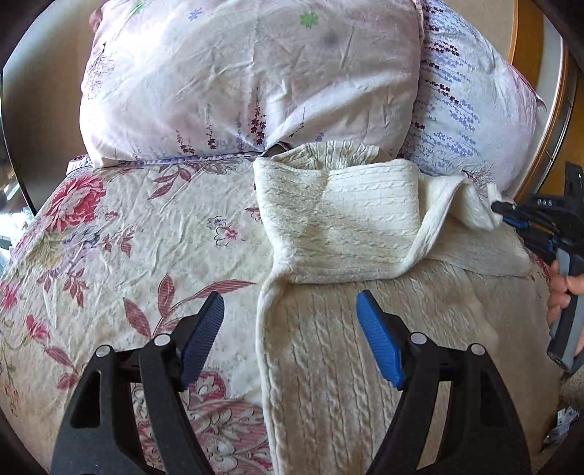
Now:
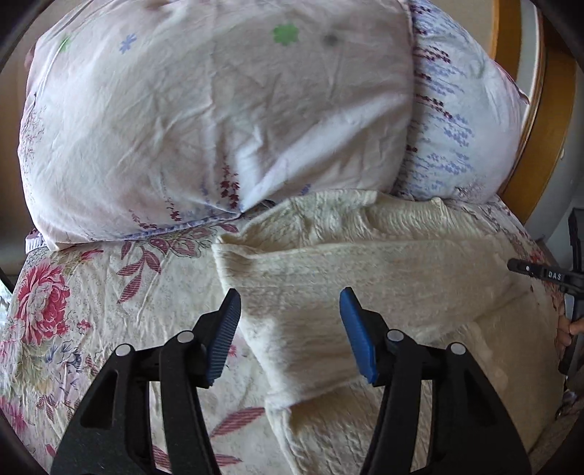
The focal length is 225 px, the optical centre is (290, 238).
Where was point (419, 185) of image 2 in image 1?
[426, 160]
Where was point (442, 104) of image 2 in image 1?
[448, 89]
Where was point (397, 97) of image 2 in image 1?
[401, 74]
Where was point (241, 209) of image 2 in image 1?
[265, 146]
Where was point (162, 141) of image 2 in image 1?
[213, 81]
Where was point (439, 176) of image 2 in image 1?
[445, 155]
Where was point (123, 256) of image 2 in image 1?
[161, 170]
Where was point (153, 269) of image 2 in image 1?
[184, 179]
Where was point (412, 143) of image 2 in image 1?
[420, 121]
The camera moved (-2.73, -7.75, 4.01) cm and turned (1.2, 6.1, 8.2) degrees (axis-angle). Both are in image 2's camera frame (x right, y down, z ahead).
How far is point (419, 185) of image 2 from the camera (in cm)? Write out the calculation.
Same point in image 1: (426, 160)
Lens distortion: too large to triangulate
Estimated depth ≈ 31.9 cm
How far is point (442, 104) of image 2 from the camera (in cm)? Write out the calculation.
Same point in image 1: (448, 89)
Lens distortion: too large to triangulate
Estimated depth ≈ 23.6 cm
